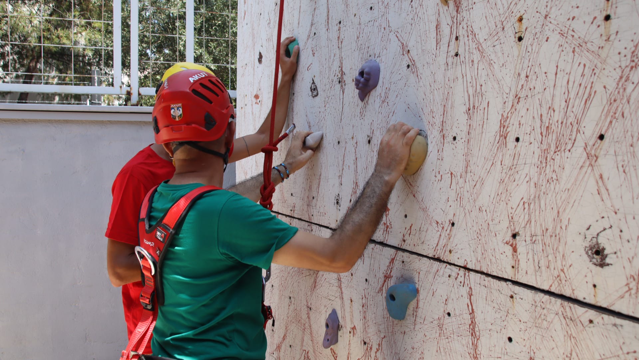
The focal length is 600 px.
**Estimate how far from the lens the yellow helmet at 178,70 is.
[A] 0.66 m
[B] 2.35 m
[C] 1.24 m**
B

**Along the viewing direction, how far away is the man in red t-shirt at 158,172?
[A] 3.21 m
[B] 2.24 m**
B

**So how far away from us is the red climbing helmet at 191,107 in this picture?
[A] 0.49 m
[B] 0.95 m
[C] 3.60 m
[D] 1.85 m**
D

